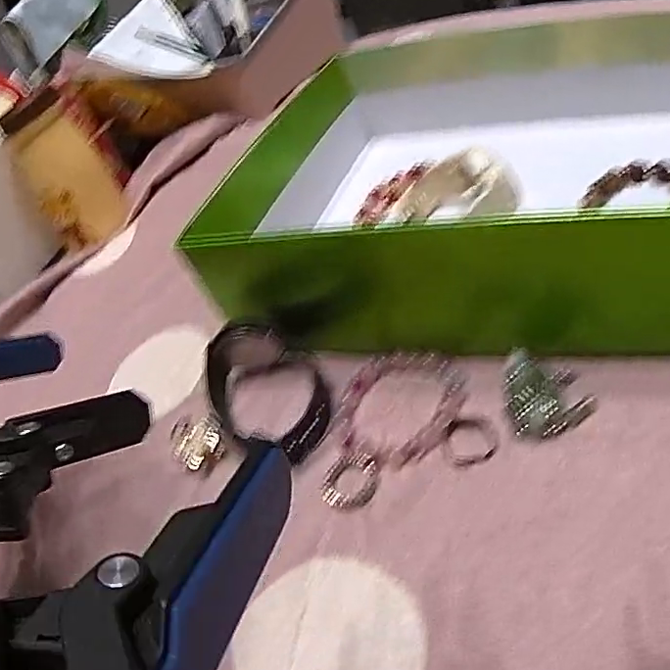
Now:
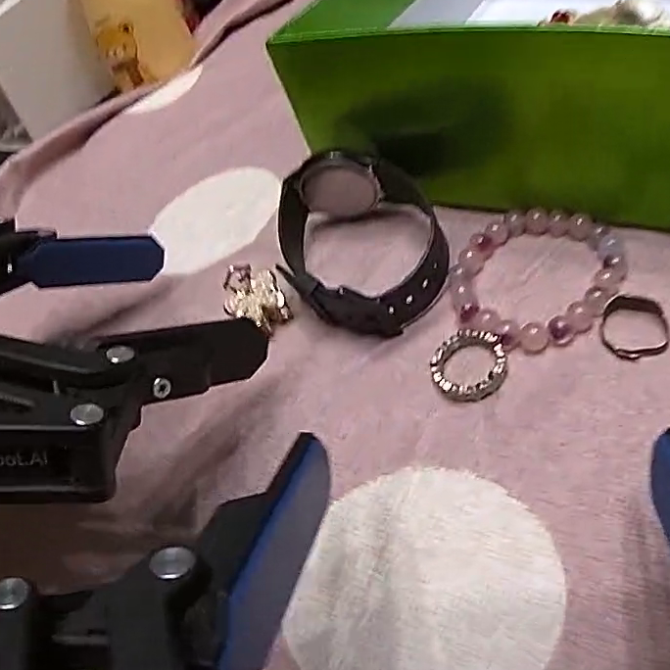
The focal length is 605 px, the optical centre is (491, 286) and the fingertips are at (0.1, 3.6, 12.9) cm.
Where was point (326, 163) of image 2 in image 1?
[235, 335]
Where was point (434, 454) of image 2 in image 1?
[330, 549]
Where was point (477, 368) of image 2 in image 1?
[356, 483]
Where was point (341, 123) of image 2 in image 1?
[245, 295]
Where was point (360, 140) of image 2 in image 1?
[260, 311]
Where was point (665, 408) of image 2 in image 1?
[491, 502]
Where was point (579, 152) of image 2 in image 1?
[429, 303]
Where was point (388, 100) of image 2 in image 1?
[278, 272]
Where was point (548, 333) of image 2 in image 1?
[404, 453]
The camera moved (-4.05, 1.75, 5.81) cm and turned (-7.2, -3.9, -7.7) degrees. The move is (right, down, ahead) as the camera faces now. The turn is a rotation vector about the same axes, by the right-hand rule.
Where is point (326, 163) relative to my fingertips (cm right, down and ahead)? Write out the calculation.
Same point in image 1: (235, 335)
Lens distortion: too large to triangulate
Estimated depth ≈ 20.7 cm
Right of the camera ≈ -5.9 cm
Down from the camera ≈ -4.4 cm
From the fingertips = (right, down, depth) − fingertips = (-5.9, -4.4, 20.7) − (0.1, 3.6, 12.9) = (-6.0, -8.0, 7.8) cm
Between the fingers? no
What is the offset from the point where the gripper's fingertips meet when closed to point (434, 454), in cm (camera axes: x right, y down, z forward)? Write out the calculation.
Same point in image 1: (330, 549)
Lens distortion: too large to triangulate
Estimated depth ≈ 15.8 cm
Right of the camera = (x − centre x) × depth / focal length = (434 − 491) × 15.8 / 605 = -1.5 cm
Down from the camera = (y − centre y) × depth / focal length = (454 − 286) × 15.8 / 605 = 4.4 cm
From the fingertips = (right, down, depth) − fingertips = (-1.5, 4.4, 15.8) − (0.1, 3.6, 12.9) = (-1.6, 0.8, 2.9) cm
Between the fingers? no
